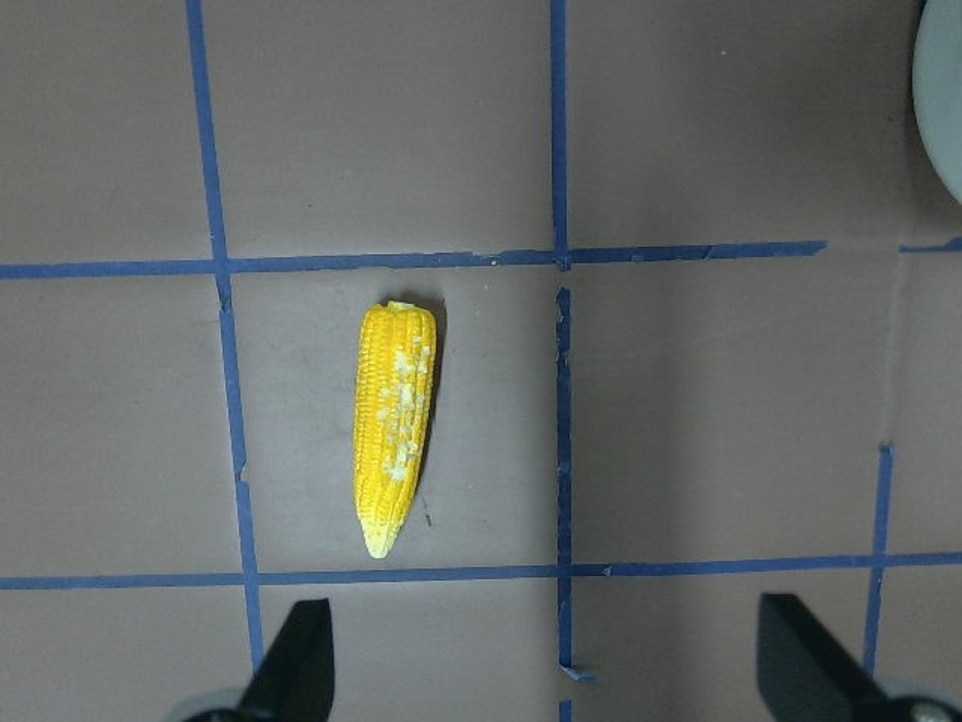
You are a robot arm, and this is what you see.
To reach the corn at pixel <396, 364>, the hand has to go left.
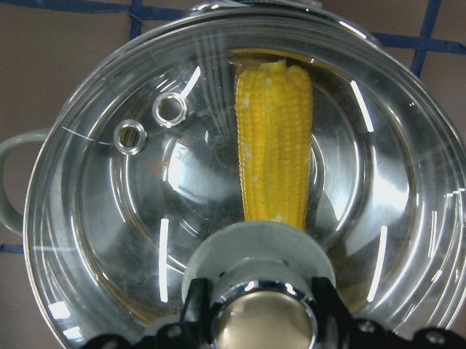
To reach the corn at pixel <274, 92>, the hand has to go right.
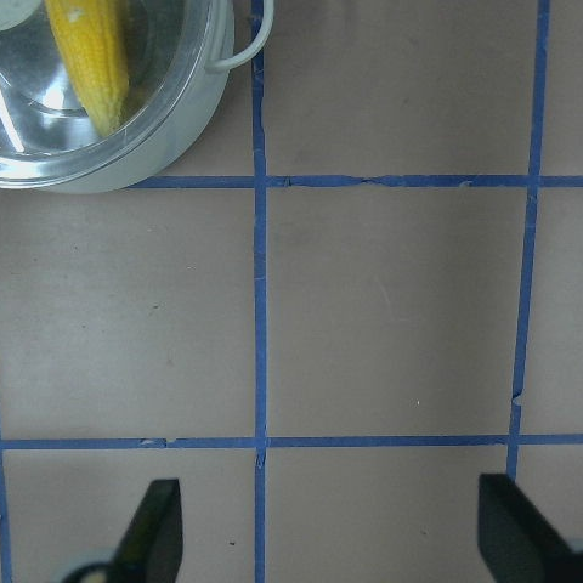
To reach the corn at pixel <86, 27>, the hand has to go left.
